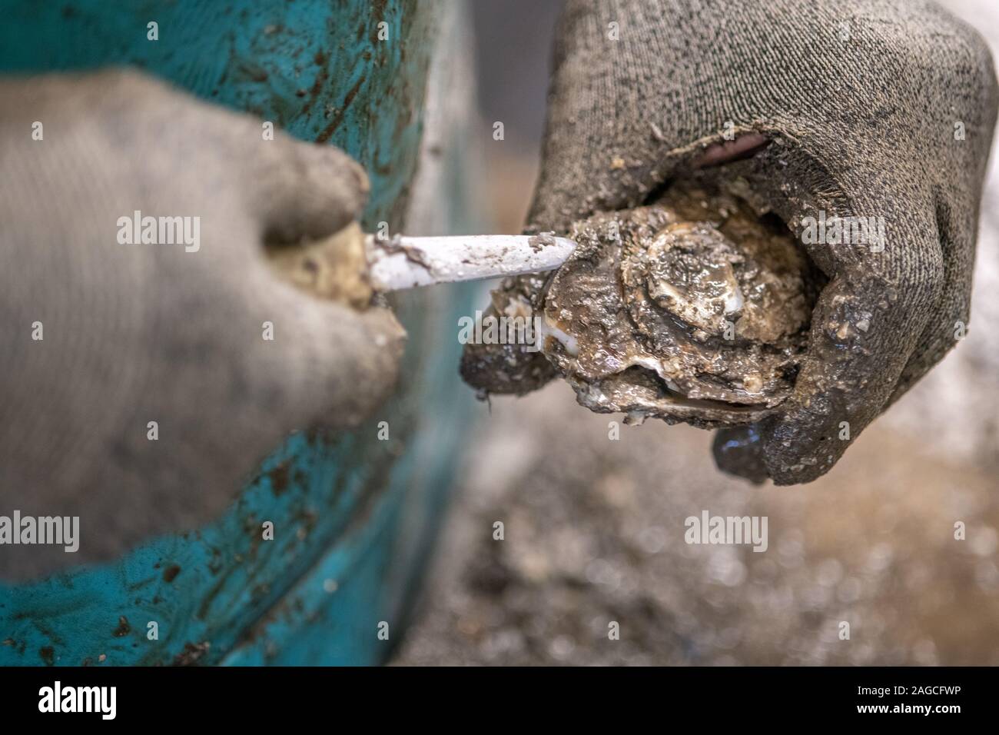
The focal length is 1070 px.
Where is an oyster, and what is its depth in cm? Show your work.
Location: (668, 311)
Edges: (465, 359), (821, 275)
Size in pixels = sqrt((821 - 465)^2 + (359 - 275)^2) = 366 px
True size ≈ 8.7 cm
Depth = focal length * true size / size in pixels = 1070 * 8.7 / 366 = 25.4 cm
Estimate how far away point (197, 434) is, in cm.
19.6
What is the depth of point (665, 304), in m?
0.250
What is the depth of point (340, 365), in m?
0.203
